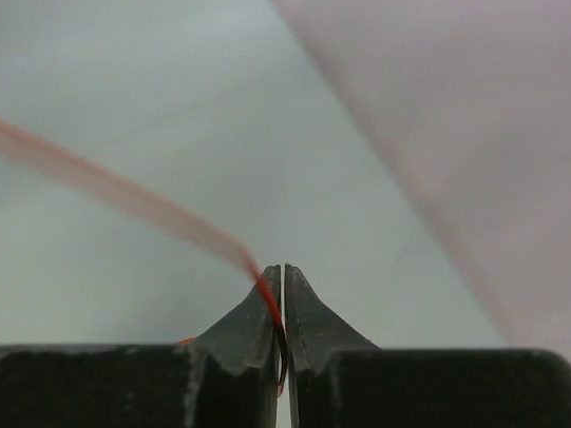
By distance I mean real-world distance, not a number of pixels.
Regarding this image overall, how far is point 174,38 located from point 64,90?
13.6 centimetres

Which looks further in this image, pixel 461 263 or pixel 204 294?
pixel 461 263

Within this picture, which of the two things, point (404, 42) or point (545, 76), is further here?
point (404, 42)

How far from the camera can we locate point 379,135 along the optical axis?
19.91 inches

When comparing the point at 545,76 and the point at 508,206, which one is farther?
the point at 508,206

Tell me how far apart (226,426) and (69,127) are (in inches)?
15.95

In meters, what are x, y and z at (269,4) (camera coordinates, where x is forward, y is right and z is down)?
(0.542, -0.021, -0.272)

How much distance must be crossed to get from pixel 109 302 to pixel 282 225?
18.1cm

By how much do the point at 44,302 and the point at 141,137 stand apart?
0.175m

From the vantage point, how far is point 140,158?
1.307 ft

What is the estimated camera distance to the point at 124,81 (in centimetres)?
42.2

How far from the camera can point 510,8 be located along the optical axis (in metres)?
0.346

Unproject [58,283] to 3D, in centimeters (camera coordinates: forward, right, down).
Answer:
(33.1, -18.5, 5.6)

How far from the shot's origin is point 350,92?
510mm

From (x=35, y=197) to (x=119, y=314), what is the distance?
12.4 centimetres

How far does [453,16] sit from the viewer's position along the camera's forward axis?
38.2 centimetres

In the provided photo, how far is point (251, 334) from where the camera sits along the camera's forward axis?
0.084 m

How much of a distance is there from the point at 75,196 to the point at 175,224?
0.089m

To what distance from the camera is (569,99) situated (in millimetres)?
341

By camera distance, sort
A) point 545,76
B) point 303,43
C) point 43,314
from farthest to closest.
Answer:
point 303,43, point 545,76, point 43,314

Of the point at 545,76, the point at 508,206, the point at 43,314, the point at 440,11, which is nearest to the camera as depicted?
the point at 43,314

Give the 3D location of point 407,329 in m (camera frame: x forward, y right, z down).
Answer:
(0.443, 0.133, 0.126)

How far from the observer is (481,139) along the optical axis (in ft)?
1.350
